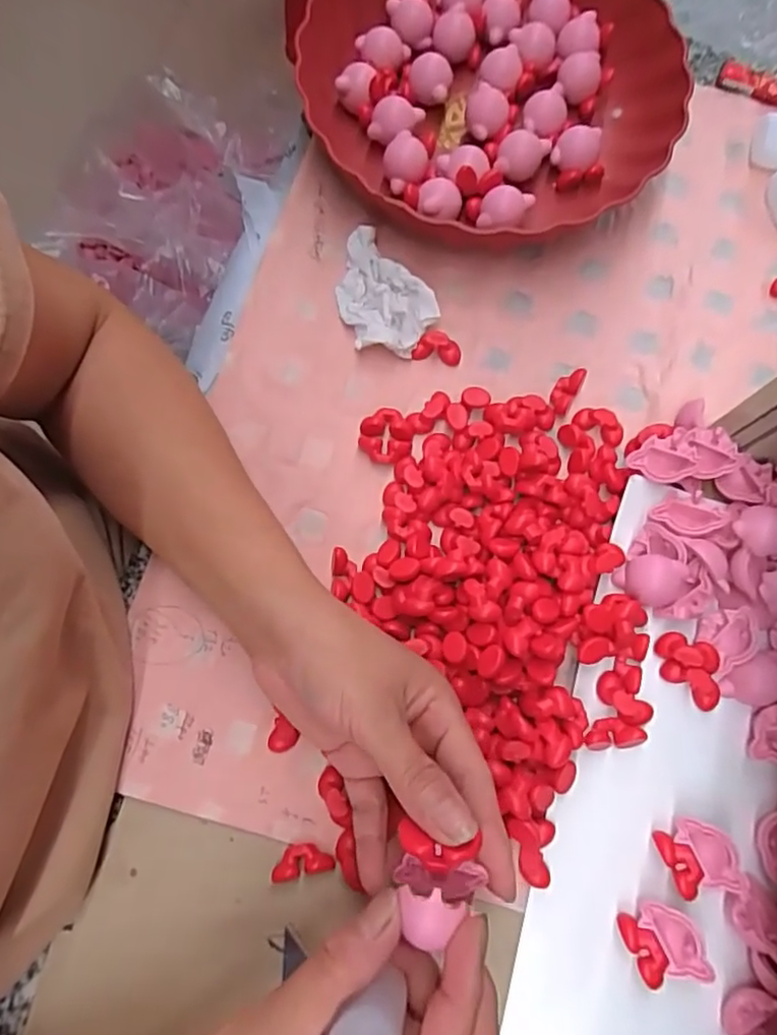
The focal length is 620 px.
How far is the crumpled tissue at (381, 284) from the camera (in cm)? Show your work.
Opposite edges: (350, 233), (435, 324)
Actual span ≈ 7.8 cm
Span in pixels = √((435 - 350)² + (324 - 233)²) = 125 px
Distance from the camera = focal length · actual span / span in pixels = 620 · 7.8 / 125 = 38.7 cm
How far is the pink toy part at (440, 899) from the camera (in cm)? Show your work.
Opposite edges: (418, 858), (418, 950)
Actual span ≈ 3.5 cm
Span in pixels = 950 - 858 = 92 px
Distance from the camera = focal length · actual span / span in pixels = 620 · 3.5 / 92 = 23.6 cm
